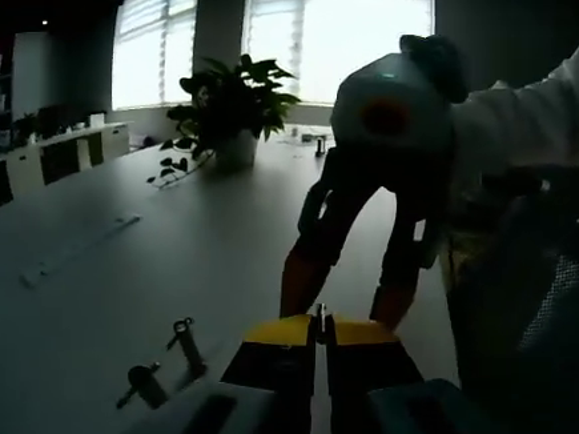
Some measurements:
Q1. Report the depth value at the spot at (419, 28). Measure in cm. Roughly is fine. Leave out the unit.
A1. 178

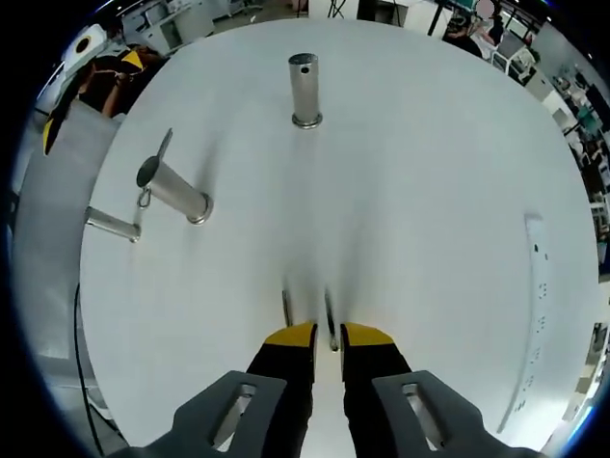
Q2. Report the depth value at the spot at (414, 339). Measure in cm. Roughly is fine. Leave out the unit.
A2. 11

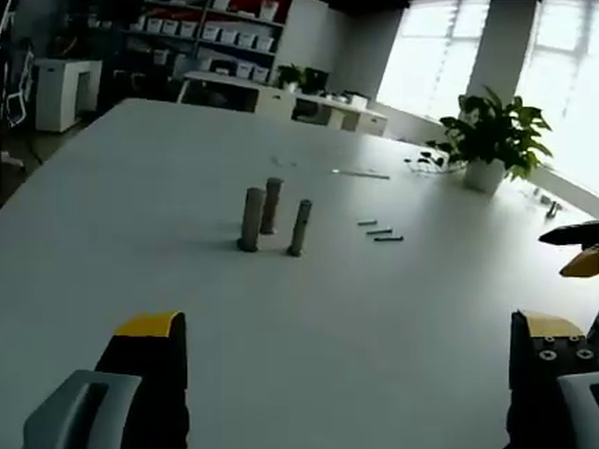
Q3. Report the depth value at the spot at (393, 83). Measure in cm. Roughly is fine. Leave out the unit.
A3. 391

